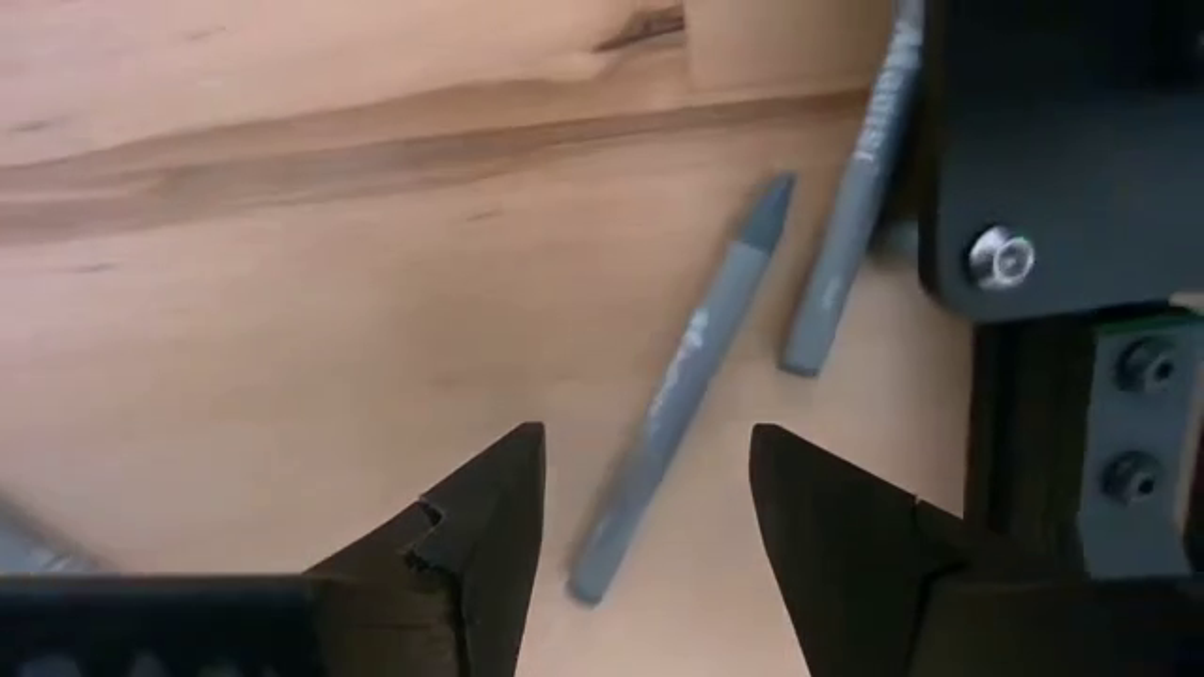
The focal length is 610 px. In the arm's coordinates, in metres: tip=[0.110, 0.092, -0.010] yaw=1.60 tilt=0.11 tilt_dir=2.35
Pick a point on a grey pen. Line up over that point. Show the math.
Grey pen: at (712, 330)
Where the gripper would land: (651, 438)
Error right in the image ≈ 0.011 m
Error up in the image ≈ 0.021 m
Image right, in the arm's axes = (cos(yaw), sin(yaw)) = (cos(1.60), sin(1.60)) = (-0.029, 1.000)
Image up, in the arm's axes = (-sin(yaw), cos(yaw)) = (-1.000, -0.029)
Move = error right · image right + error up · image up = 0.011 · (-0.029, 1.000) + 0.021 · (-1.000, -0.029) = (-0.021, 0.010) m
New position = tip + move = (0.110, 0.092) + (-0.021, 0.010) = (0.089, 0.102) m
Length of the move = √((-0.021)² + 0.010²) = 0.023 m
Lined up to begin with (within 0.02 m)? 0.023 ≥ 0.02, so no
